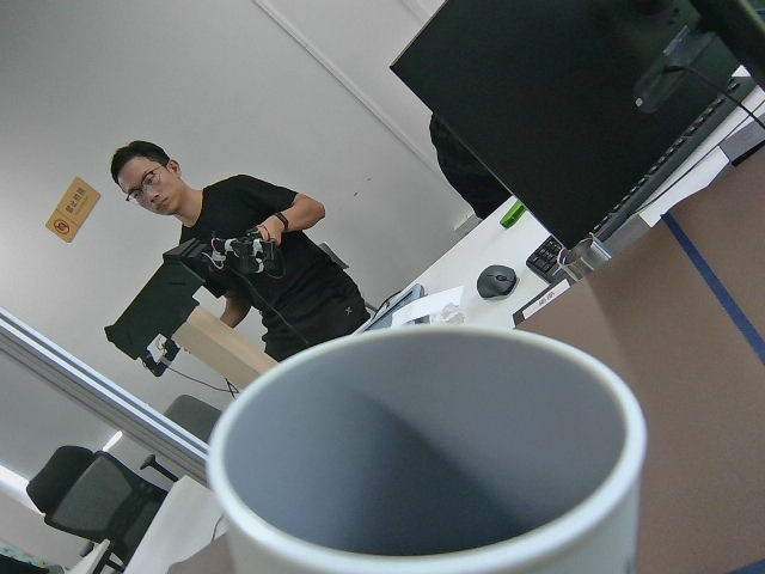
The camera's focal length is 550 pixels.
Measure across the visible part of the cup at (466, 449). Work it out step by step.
Physical size: about 8.0 cm
Edge pixels: (210, 449), (643, 449)
Size in the image = 643 - 210 = 433 px
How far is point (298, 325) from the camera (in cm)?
189.2
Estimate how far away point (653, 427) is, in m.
0.466
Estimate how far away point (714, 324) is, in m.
0.488
